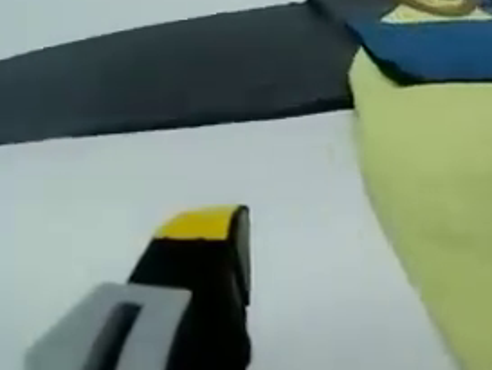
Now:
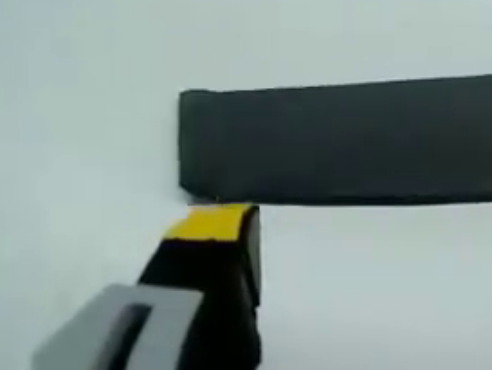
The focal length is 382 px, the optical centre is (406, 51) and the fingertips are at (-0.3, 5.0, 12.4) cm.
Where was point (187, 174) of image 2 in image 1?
out of view
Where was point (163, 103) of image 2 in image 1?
out of view
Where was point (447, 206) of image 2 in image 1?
[162, 132]
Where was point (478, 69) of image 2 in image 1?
[212, 10]
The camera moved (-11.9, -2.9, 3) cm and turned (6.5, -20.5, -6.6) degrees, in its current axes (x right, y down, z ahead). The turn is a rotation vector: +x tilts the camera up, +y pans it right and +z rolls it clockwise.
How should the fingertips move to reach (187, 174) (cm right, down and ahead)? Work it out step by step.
In image 1: out of view, so can't triangulate
Depth ~ 17.5 cm
Right of the camera ~ -12.0 cm
Down from the camera ~ 6.7 cm
From the fingertips = (right, down, depth) - fingertips = (-12.0, 6.7, 17.5) - (-0.3, 5.0, 12.4) = (-11.7, 1.7, 5.1) cm
Between the fingers? no
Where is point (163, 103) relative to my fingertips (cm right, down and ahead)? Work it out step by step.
In image 1: out of view, so can't triangulate
Depth ~ 21.6 cm
Right of the camera ~ -16.3 cm
Down from the camera ~ 3.5 cm
From the fingertips = (right, down, depth) - fingertips = (-16.3, 3.5, 21.6) - (-0.3, 5.0, 12.4) = (-16.0, -1.5, 9.2) cm
Between the fingers? no
